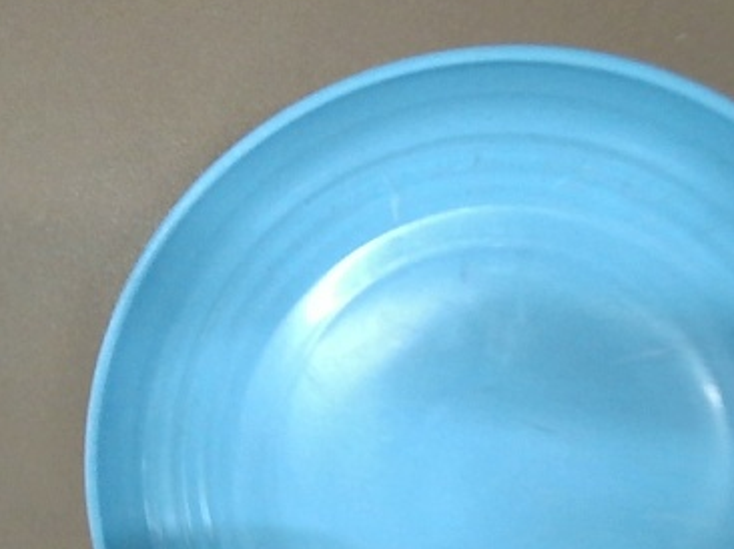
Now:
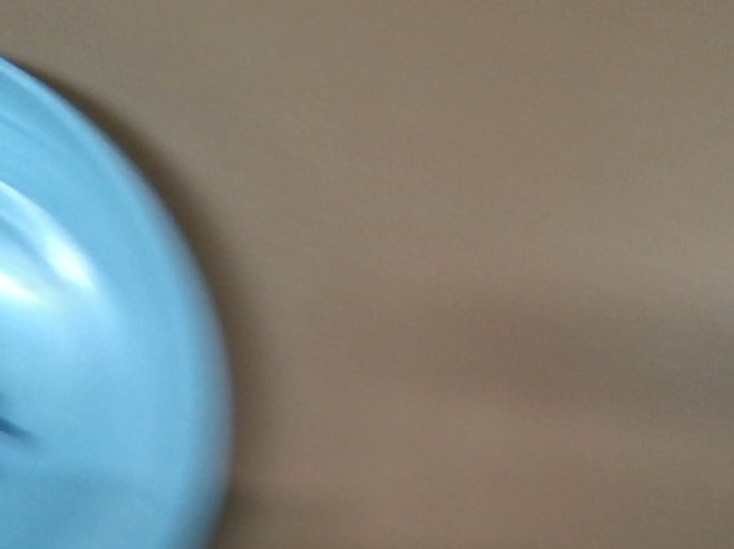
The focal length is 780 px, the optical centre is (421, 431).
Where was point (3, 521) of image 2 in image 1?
out of view
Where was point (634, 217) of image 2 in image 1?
out of view
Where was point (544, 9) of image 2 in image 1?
out of view
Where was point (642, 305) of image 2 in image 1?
out of view
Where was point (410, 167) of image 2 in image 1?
out of view
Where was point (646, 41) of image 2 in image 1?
out of view
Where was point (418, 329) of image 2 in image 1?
out of view
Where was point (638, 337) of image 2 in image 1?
out of view
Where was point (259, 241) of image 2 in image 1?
out of view
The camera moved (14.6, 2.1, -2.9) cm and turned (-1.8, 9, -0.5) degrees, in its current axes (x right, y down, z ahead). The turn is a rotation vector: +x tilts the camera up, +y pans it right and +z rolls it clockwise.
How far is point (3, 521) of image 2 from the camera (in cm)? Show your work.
Same point in image 1: out of view, so can't triangulate
Depth by eye ≈ 24.0 cm
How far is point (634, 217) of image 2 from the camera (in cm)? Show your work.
Same point in image 1: out of view, so can't triangulate
Depth by eye ≈ 23.4 cm
